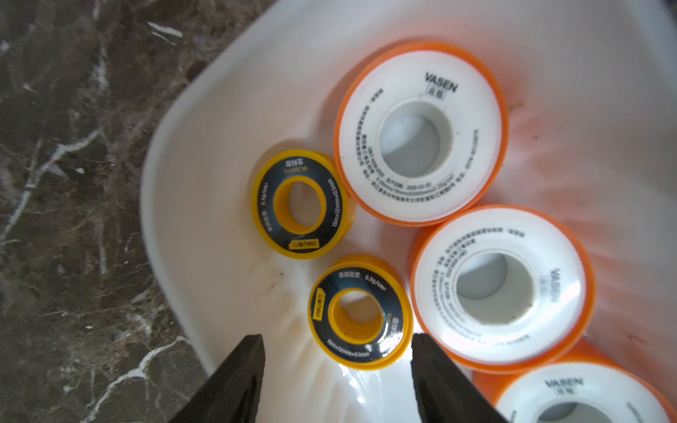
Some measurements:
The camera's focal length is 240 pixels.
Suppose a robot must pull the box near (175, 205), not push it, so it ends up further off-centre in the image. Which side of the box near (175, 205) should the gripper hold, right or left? Left.
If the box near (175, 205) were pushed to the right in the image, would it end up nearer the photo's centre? Yes.
